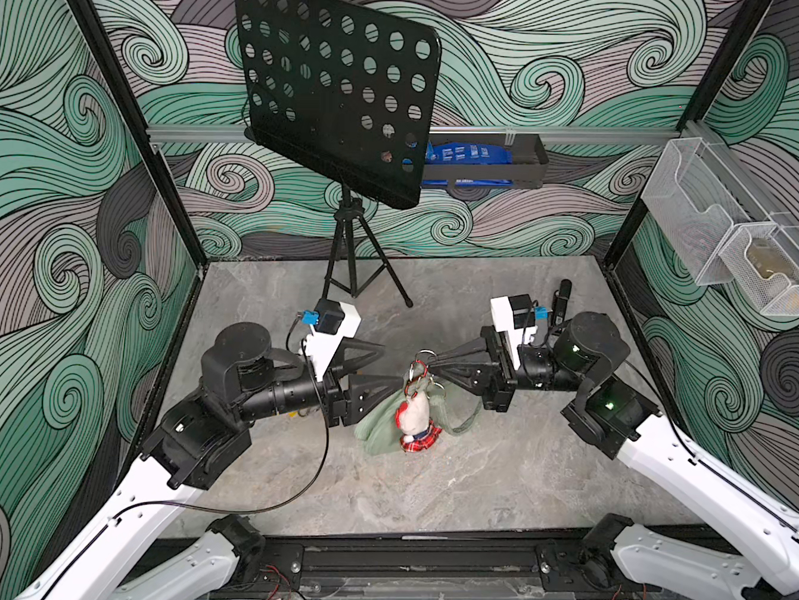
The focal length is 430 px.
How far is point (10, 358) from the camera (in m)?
0.644
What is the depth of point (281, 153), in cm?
82.2
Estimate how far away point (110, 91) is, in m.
0.878
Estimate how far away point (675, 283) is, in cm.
101.2
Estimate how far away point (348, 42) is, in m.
0.625
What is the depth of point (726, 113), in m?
0.860
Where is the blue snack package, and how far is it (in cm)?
(449, 152), 93.7 cm
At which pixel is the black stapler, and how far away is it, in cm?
(562, 296), 110.4 cm
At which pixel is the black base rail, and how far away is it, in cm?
(500, 563), 75.9 cm
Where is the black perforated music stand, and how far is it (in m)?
(350, 92), 0.681 m
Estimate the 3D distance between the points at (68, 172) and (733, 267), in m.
1.163
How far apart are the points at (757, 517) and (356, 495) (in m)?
0.609
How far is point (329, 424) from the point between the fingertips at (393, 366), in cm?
11.2
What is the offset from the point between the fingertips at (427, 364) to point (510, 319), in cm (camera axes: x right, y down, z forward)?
8.9, -6.3, -7.4
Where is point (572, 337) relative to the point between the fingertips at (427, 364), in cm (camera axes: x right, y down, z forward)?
15.8, -4.3, -7.6
